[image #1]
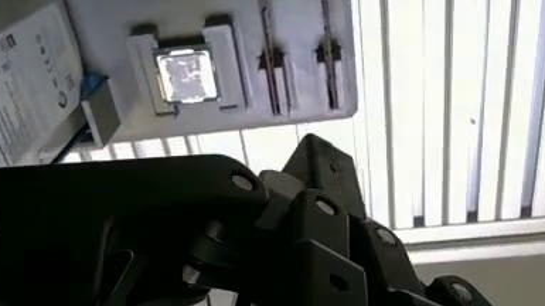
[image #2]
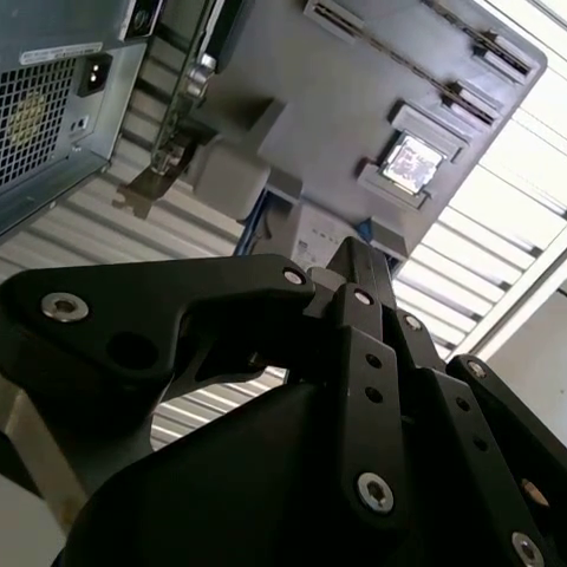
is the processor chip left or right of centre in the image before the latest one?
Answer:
left
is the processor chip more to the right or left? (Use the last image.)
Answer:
right
